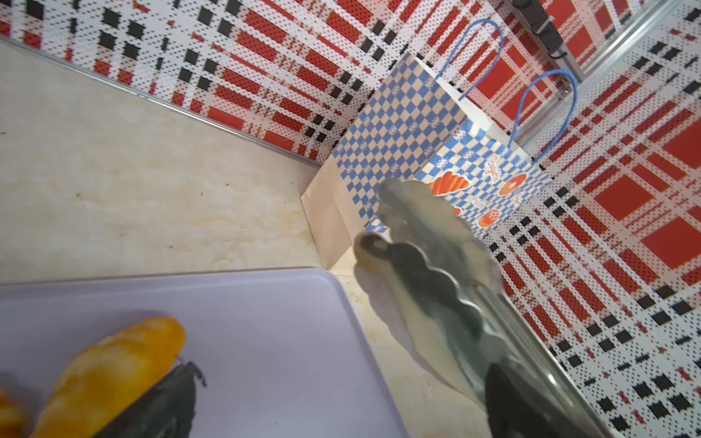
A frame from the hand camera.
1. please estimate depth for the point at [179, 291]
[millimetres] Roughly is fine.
302
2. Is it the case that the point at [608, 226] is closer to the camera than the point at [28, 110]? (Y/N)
N
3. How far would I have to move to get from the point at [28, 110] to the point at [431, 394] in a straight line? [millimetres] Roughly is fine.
593
